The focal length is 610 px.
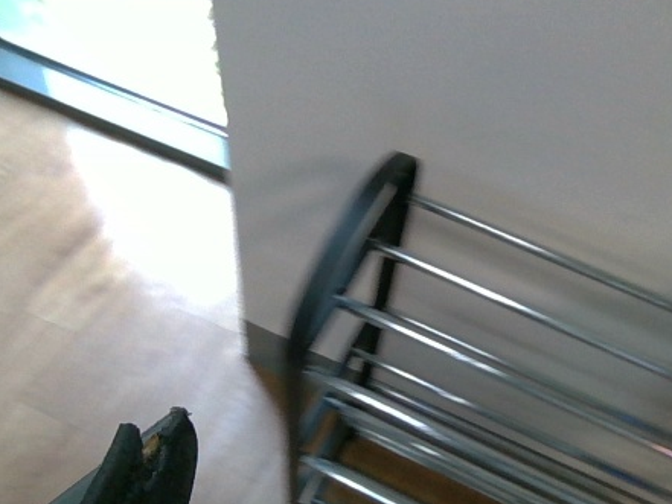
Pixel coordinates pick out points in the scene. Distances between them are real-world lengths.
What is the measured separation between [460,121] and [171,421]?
0.38 m

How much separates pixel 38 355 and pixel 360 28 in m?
0.71

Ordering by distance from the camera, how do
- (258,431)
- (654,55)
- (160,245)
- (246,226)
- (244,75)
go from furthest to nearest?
(160,245) > (258,431) > (246,226) > (244,75) > (654,55)

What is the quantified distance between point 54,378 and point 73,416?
0.07m

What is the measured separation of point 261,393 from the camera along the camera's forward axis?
86.7 centimetres

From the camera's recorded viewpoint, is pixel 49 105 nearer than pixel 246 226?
No

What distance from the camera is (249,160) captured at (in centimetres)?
58.7

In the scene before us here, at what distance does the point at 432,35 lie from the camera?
40.8cm

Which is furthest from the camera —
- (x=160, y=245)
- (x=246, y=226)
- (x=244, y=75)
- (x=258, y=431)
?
(x=160, y=245)

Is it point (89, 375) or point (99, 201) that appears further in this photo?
point (99, 201)

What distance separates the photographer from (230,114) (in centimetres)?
55.9

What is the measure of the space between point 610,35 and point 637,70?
27mm

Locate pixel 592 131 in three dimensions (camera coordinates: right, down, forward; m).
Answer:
(0.169, -0.079, 0.395)

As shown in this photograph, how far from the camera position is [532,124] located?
1.355 ft

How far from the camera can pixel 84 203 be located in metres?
1.09

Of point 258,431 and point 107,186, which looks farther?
point 107,186

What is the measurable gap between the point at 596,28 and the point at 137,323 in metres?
0.78

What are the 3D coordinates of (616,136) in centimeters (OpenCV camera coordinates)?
(18.3, -7.6, 38.8)

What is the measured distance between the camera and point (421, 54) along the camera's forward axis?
0.42 meters

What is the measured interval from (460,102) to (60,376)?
0.71m

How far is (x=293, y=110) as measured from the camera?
0.51 metres

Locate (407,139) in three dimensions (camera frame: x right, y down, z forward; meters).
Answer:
(0.056, -0.086, 0.473)

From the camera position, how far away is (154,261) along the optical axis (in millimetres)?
1019
